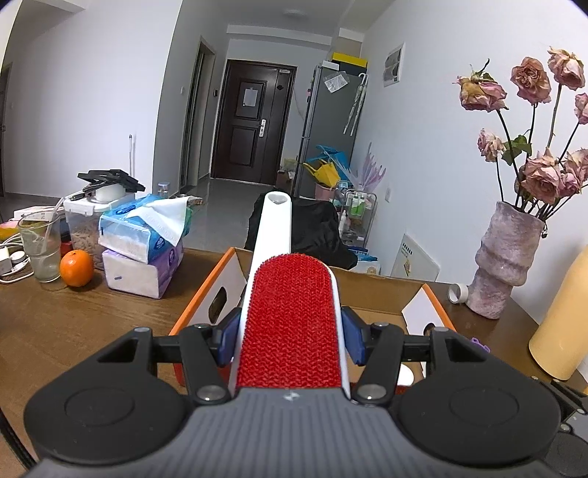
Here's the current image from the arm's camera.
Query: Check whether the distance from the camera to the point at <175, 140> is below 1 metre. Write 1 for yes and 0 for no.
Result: 0
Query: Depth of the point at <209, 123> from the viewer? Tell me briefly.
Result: Close to 3.92 metres.
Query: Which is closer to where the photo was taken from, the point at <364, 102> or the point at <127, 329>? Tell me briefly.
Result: Closer: the point at <127, 329>
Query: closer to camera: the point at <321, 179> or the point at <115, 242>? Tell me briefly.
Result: I'd say the point at <115, 242>.
